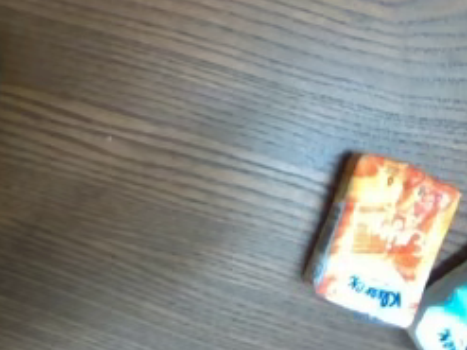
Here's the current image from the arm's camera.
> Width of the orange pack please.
approx. 5.5 centimeters
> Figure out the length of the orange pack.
approx. 7.7 centimeters
